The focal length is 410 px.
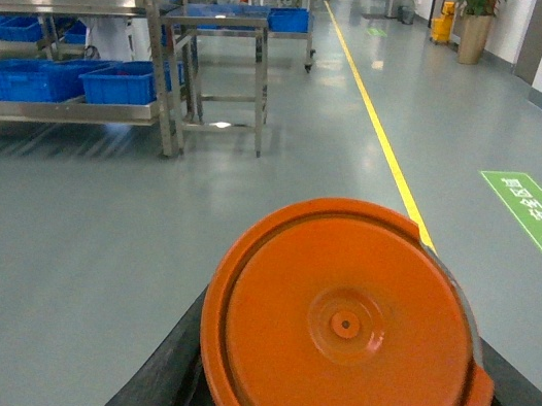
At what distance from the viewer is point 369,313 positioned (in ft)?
0.224

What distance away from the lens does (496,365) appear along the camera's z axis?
7.0 cm

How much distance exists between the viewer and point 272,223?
0.236ft

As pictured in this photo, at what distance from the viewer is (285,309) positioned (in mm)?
69

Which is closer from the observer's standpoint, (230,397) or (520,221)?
(230,397)

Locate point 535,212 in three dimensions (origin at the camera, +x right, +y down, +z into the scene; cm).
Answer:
(127.7, 4.7, 199.5)

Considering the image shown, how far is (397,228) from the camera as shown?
0.070 meters

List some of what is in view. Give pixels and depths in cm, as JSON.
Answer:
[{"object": "smooth orange cap", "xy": [343, 323], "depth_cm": 6.8}]

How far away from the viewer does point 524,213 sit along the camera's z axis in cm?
198.4

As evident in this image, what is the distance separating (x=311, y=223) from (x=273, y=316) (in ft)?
0.055

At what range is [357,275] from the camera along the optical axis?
0.069m

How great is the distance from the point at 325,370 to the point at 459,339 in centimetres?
2.2

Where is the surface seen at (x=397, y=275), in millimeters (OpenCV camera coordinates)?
(21, 12, 69)

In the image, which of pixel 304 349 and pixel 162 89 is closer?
pixel 304 349

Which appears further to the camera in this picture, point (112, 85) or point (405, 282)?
point (112, 85)

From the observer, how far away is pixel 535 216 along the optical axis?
1.967 meters

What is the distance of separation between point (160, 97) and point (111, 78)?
0.850ft
